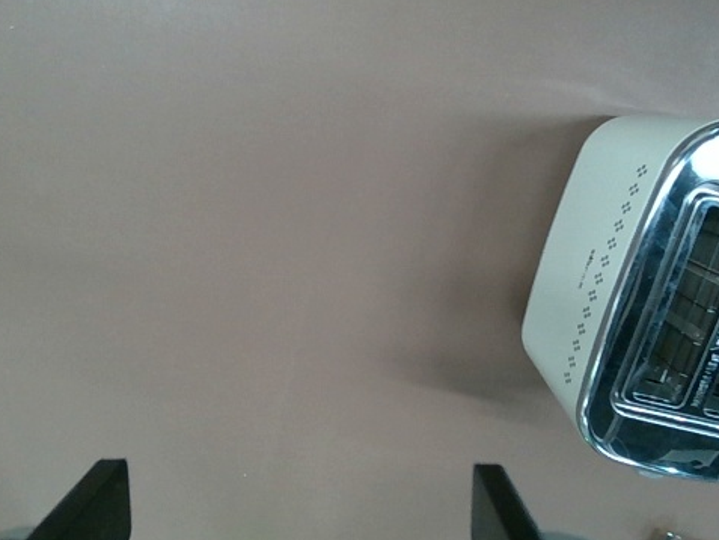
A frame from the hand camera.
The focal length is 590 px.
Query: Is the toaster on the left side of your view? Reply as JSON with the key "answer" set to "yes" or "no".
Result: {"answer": "no"}
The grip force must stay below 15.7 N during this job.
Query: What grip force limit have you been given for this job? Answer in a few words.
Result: Below 15.7 N
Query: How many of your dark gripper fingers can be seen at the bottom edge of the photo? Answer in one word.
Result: Two
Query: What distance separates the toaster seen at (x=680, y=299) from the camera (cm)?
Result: 41.2
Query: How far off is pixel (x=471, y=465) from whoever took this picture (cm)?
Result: 62.5
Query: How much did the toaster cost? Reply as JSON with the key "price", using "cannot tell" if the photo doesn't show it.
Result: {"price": "cannot tell"}
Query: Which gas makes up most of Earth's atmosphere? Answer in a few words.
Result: Nitrogen
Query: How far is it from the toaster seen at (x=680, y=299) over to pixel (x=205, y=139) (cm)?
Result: 41.2
